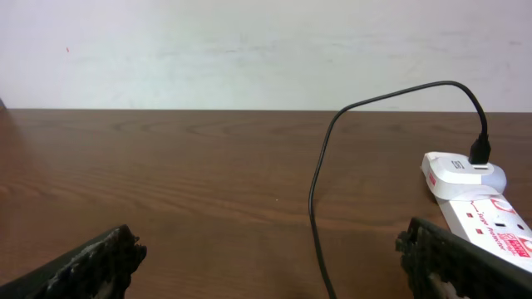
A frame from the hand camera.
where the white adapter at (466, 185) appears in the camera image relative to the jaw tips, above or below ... Above.
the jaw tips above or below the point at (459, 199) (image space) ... Below.
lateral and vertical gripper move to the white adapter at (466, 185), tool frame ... 21.6 centimetres to the right and 8.3 centimetres down.
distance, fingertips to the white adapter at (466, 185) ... 28.8 centimetres.
